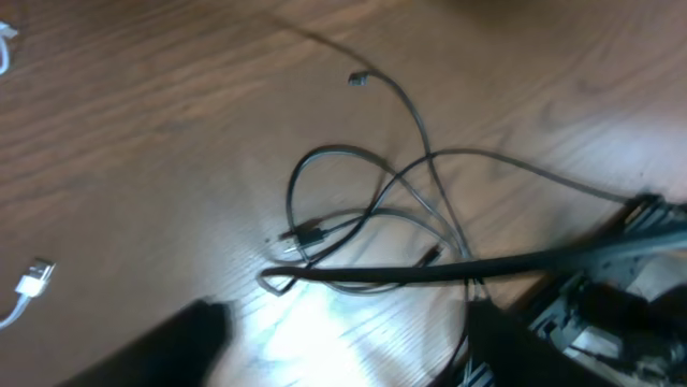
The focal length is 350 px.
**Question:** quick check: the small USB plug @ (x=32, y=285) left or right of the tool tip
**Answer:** left

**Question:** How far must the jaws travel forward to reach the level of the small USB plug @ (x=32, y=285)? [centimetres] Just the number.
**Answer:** 13.9

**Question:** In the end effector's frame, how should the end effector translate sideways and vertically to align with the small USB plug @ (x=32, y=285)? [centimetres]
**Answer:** 24.5 to the left, then 11.1 down

